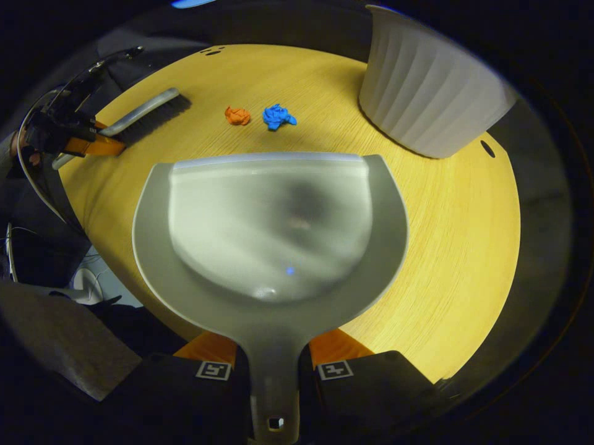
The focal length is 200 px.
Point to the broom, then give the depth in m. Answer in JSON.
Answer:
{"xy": [148, 114], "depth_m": 0.206}

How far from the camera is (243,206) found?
0.17 m

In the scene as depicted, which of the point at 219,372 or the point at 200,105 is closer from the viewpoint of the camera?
the point at 219,372

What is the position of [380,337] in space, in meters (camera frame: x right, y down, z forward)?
(0.099, 0.142, 0.172)

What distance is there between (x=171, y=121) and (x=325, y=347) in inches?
15.32

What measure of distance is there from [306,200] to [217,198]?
0.08 metres

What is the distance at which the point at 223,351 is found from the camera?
0.266 ft

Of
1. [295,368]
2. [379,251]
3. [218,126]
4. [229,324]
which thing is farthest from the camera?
[218,126]

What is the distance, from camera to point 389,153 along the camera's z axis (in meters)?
0.24

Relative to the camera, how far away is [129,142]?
217mm

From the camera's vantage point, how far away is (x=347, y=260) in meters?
0.17

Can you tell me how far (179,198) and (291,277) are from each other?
13.2cm

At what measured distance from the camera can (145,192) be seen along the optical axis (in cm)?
13.1

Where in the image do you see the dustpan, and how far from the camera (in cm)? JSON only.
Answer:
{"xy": [271, 228], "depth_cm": 17.0}

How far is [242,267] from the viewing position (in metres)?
0.16

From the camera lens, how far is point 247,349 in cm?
8.7

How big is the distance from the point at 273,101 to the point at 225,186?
0.709 ft

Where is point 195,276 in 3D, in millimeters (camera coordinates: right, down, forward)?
(-83, 51, 144)

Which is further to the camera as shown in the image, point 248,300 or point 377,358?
point 248,300
